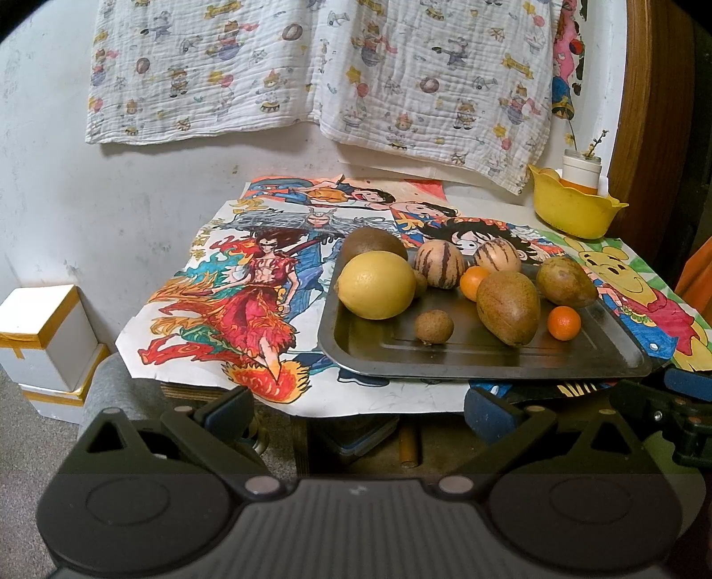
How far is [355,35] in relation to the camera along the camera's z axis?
1.349 feet

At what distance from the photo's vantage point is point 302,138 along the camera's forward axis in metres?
0.574

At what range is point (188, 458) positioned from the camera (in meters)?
0.069

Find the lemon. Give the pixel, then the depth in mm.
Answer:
(376, 284), 248 mm

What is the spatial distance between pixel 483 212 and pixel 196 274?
517 mm

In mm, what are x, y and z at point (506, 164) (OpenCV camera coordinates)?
(302, -297, 586)

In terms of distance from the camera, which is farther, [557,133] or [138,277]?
[138,277]

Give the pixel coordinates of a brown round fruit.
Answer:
(374, 243)

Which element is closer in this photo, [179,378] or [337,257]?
[179,378]

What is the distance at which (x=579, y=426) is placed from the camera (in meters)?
0.076

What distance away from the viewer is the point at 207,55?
436 millimetres

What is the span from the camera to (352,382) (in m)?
0.214

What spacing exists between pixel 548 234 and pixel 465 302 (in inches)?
14.13

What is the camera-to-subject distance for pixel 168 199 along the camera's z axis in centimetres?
60.7

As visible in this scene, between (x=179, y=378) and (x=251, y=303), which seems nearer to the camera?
(x=179, y=378)

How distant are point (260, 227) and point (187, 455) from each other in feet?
1.174

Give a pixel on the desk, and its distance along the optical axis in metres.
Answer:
[427,398], 0.207 metres

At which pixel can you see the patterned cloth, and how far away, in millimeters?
(320,75), 480 millimeters

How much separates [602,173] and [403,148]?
1.604ft

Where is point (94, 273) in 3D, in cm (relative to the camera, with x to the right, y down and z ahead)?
(-72.8, -9.5, 68.4)

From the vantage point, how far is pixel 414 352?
0.815ft
